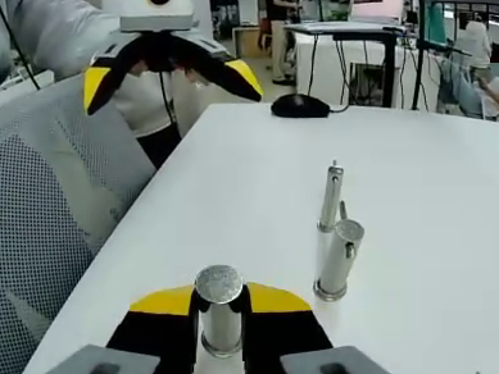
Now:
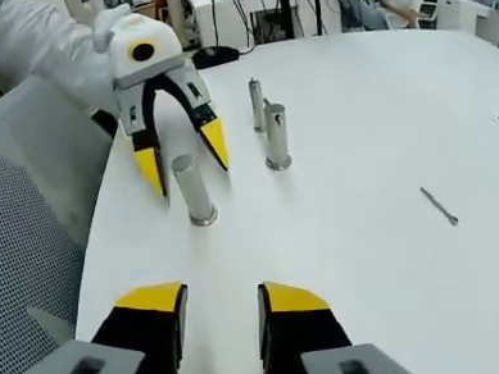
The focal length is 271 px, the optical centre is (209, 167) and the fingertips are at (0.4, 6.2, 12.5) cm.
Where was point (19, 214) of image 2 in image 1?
[32, 206]
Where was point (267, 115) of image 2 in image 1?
[339, 233]
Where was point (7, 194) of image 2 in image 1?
[20, 186]
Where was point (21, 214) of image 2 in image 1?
[34, 206]
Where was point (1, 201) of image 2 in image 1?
[13, 192]
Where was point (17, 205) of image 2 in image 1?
[32, 197]
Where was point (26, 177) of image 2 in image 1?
[51, 172]
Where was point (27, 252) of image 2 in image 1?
[28, 244]
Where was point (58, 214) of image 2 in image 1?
[77, 214]
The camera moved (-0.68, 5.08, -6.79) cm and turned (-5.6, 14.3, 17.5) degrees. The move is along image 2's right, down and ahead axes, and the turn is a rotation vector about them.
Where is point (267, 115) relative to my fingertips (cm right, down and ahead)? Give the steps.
Same point in image 1: (339, 233)
Lens distortion: noticeable, but triangulation still works here
Corrected for the turn = (339, 233) rotated by (5.6, -14.3, -17.5) degrees = (271, 173)
Shift in y = 173 - 115 = 58 px
Pixels from centre = 173 - 167 = 6 px
Depth = (focal length · move down - pixels from centre · move ahead) / shift = (271 · 5.08 - 6 · (-6.79)) / 58 = (1376.68 - (-40.74)) / 58 = 1417.42 / 58 = 24.4 cm
Right of the camera ≈ 5.4 cm
Down from the camera ≈ -4.8 cm
From the fingertips = (right, down, depth) - fingertips = (5.4, -4.8, 24.4) - (0.4, 6.2, 12.5) = (5.0, -11.0, 11.9) cm
Is that point where the fingertips would close? no
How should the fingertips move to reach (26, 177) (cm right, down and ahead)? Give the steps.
Same point in image 1: (51, 172)
Lens distortion: too large to triangulate
Depth ≈ 25.1 cm
Right of the camera ≈ -20.4 cm
Down from the camera ≈ 1.2 cm
From the fingertips = (right, down, depth) - fingertips = (-20.4, 1.2, 25.1) - (0.4, 6.2, 12.5) = (-20.8, -5.0, 12.6) cm
Is that point where the fingertips would close? no
